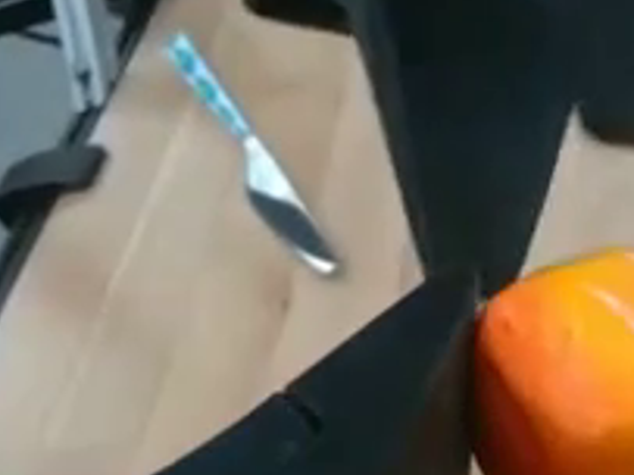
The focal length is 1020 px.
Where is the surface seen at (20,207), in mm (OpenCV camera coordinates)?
(-138, -16, 530)

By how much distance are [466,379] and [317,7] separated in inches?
5.43

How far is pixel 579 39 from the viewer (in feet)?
0.290

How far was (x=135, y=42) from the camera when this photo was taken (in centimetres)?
60.2

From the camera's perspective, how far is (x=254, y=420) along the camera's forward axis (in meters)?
0.075

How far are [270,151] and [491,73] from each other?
12.76 inches

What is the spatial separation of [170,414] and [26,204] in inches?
7.31

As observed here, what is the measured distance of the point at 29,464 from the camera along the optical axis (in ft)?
1.323

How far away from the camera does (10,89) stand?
683mm

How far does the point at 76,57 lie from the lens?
0.585 m

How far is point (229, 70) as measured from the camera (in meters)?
0.530

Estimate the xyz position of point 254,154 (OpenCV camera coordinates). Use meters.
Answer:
(-0.025, -0.037, 0.464)

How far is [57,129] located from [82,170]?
97 mm

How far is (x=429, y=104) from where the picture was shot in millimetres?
140

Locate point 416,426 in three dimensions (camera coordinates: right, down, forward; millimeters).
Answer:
(7, 13, 74)

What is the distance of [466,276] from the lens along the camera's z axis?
0.102 meters

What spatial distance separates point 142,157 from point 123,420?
0.515ft
